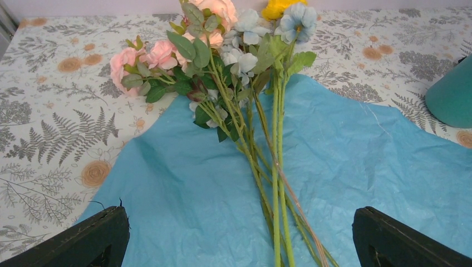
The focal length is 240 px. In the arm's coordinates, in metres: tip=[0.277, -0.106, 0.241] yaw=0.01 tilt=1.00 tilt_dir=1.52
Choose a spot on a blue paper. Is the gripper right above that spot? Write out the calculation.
Blue paper: pixel (364, 161)
Spot straight below the gripper: (227, 263)
Offset right in the picture ≈ 0.213 m
Offset up in the picture ≈ 0.142 m
Picture right, in the arm's axes = (cos(yaw), sin(yaw)) = (cos(0.01), sin(0.01)) = (1.000, 0.010)
Picture up, in the arm's axes = (-sin(yaw), cos(yaw)) = (-0.010, 1.000)
Move = offset right × picture right + offset up × picture up = 0.213 × (1.000, 0.010) + 0.142 × (-0.010, 1.000) = (0.212, 0.144) m
Goal = tip + move = (0.277, -0.106) + (0.212, 0.144) = (0.489, 0.038) m
Distance to move = √(0.212² + 0.144²) = 0.256 m
Lined up (within 0.02 m)? 0.256 ≥ 0.02, so no
